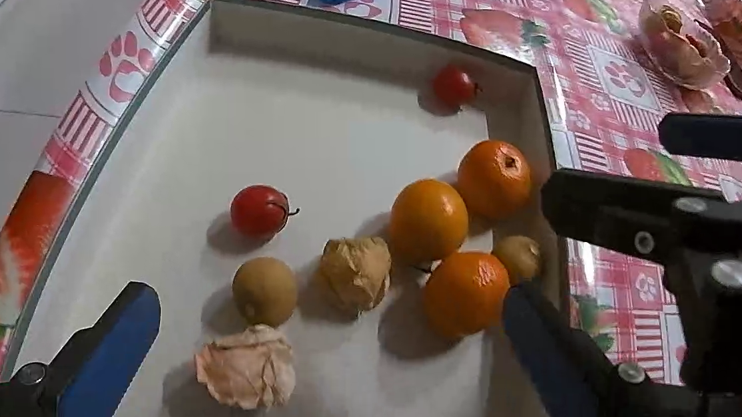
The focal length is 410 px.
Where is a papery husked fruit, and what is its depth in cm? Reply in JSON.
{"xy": [354, 274], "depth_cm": 15.2}
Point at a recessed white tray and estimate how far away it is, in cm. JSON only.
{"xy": [273, 87], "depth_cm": 23.6}
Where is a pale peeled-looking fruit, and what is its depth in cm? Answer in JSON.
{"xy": [246, 368], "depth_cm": 12.7}
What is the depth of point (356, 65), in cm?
24.8
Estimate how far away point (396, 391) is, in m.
0.148
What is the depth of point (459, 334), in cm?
15.2
